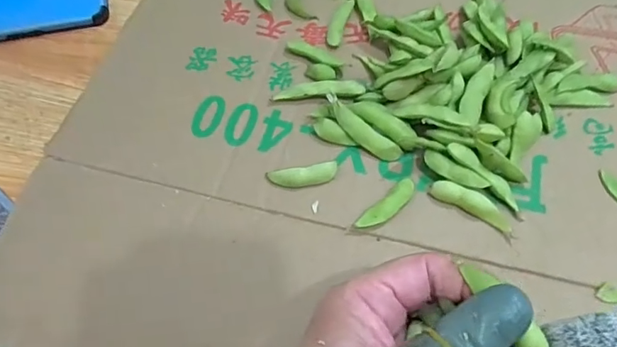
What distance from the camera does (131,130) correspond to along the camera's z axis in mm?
332

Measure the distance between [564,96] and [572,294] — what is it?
0.132 meters

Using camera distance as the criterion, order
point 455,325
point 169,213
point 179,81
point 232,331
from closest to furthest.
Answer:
point 455,325
point 232,331
point 169,213
point 179,81

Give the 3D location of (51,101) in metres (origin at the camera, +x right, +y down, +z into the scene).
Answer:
(-0.185, -0.051, 0.354)

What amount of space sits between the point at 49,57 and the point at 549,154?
0.360 m

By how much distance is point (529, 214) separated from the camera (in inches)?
11.56

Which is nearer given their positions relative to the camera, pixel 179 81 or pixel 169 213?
pixel 169 213

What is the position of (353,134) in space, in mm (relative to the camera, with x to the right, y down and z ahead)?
(29, -25, 316)

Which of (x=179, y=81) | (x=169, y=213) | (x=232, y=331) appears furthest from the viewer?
(x=179, y=81)

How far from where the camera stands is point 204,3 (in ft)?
1.270

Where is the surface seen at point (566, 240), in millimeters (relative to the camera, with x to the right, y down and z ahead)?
(148, 39, 286)

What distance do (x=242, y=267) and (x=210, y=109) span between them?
0.373 feet

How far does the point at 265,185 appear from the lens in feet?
1.013

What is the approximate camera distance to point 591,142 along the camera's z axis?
0.318 m

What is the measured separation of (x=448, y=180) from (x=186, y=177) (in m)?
0.162

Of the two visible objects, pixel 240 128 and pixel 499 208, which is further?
pixel 240 128

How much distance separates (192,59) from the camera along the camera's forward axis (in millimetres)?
359

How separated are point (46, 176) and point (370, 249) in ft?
0.681

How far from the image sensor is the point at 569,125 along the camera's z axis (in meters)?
0.325

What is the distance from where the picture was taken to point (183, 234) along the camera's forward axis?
29.8cm

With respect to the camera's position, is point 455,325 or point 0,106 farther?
point 0,106

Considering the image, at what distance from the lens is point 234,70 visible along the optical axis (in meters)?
0.354

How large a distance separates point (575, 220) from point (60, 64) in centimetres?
36.7
